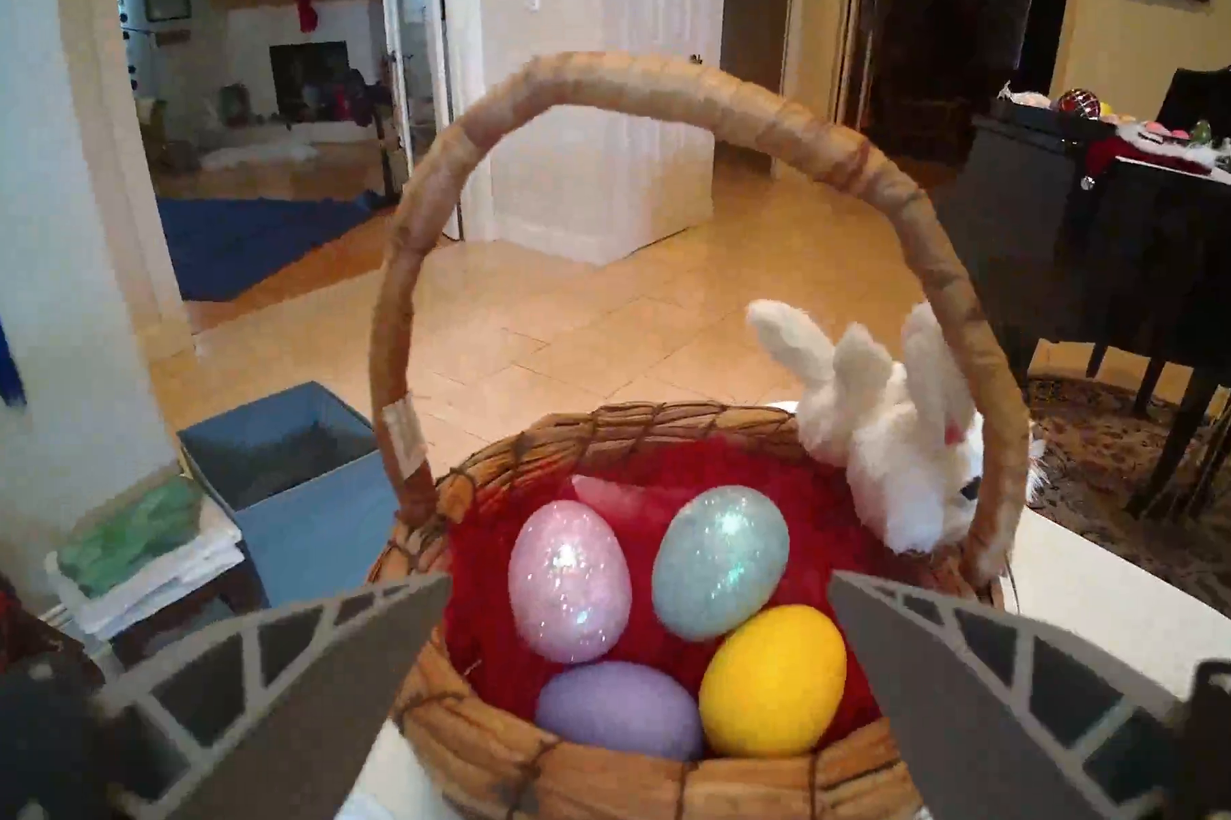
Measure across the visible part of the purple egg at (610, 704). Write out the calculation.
Physical span ≈ 5.0 cm
Edges: (540, 693), (699, 719)
Span in the image = √((699 − 540)² + (719 − 693)²) = 161 px
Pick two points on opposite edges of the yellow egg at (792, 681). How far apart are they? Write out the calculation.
Physical span ≈ 4.3 cm
Edges: (702, 681), (844, 681)
Span in the image = 844 − 702 = 142 px
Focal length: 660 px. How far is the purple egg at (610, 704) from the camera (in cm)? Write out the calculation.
Depth = focal length × physical span / span in the image = 660 × 5.0 / 161 = 20.5 cm
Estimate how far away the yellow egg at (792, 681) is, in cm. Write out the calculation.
Depth = focal length × physical span / span in the image = 660 × 4.3 / 142 = 20.0 cm
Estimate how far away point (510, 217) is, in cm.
343.1
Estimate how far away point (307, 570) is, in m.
1.227
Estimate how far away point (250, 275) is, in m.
3.005
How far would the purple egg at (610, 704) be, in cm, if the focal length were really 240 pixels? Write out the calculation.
Depth = focal length × physical span / span in the image = 240 × 5.0 / 161 = 7.5 cm
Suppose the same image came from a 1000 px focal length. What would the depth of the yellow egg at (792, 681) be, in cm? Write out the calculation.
Depth = focal length × physical span / span in the image = 1000 × 4.3 / 142 = 30.3 cm
